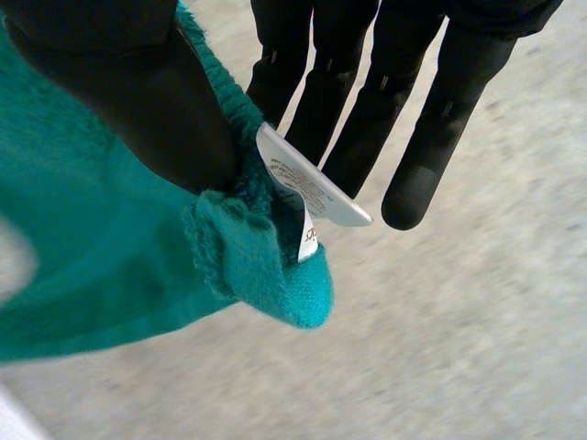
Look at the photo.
Please give distance of pixel 507,229 from pixel 60,401. I need it in millimeters. A rough figure will do. Use a full sentence. -> The straight-line distance between pixel 507,229 and pixel 60,401 is 675 mm.
the depth at pixel 414,384? I need it in millimeters. A rough figure will do. Use a full sentence. -> From where the picture was taken, pixel 414,384 is about 547 mm away.
Tell me the distance between the camera and pixel 386,409. I need it in millimeters. A rough figure will do. Use a full sentence. -> The camera is separated from pixel 386,409 by 550 mm.
How far is pixel 507,229 from me, looking through this camera? I need it in millimeters. A rough figure will do. Use a full sentence. -> Pixel 507,229 has a depth from the camera of 520 mm.
Pixel 414,384 is how far from pixel 250,371? I need it in millimeters. A rough figure will do. Use a full sentence. -> Measured in 3D, the distance from pixel 250,371 to pixel 414,384 is 249 mm.
From this vantage point, how far off is pixel 78,399? I need it in millimeters. A rough figure will do. Use a full sentence. -> The camera is separated from pixel 78,399 by 496 mm.
